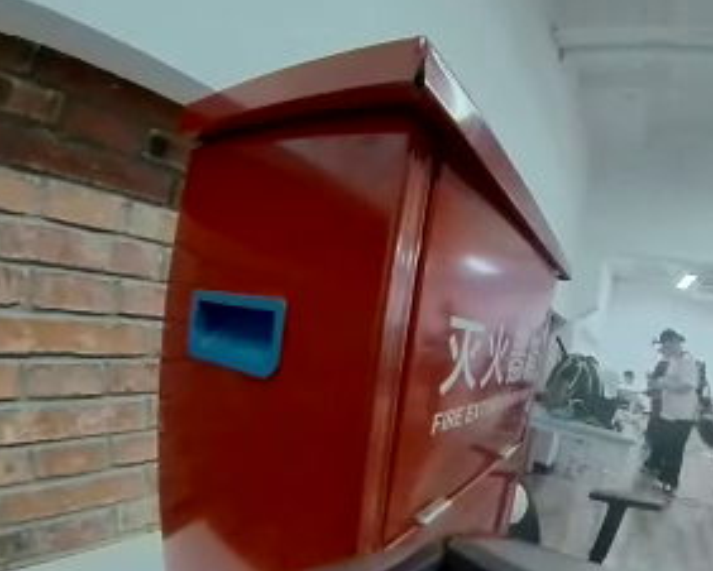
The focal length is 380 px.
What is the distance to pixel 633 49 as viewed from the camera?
64.54 inches

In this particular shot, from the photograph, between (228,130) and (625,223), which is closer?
(228,130)

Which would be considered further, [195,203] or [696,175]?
[696,175]

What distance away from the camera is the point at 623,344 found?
9.669 ft

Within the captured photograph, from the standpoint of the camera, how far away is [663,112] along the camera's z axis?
2131mm

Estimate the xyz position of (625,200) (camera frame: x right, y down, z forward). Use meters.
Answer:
(2.223, -0.807, 2.752)

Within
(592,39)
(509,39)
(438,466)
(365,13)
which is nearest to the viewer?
(438,466)

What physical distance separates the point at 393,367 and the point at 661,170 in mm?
3611

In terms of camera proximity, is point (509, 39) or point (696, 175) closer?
point (509, 39)

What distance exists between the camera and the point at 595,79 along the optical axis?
2161mm

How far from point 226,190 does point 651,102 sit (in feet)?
10.046

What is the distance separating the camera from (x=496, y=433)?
28.4cm

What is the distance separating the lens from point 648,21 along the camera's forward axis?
151.1cm

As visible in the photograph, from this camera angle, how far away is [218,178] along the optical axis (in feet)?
0.761

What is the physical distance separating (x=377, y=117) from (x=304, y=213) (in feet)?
0.175

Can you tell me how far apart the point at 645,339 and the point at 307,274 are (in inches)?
148.80

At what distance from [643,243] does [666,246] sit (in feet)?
0.628

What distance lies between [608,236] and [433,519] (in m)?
3.385

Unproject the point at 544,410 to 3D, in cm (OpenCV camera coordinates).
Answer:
(113.7, 75.3, 205.2)

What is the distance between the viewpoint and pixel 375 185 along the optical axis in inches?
6.28

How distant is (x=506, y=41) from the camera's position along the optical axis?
126.4 centimetres

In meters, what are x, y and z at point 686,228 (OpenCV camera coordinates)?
(2.608, -0.575, 2.410)

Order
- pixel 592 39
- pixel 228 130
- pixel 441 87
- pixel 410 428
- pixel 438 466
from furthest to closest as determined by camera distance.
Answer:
pixel 592 39
pixel 228 130
pixel 438 466
pixel 410 428
pixel 441 87
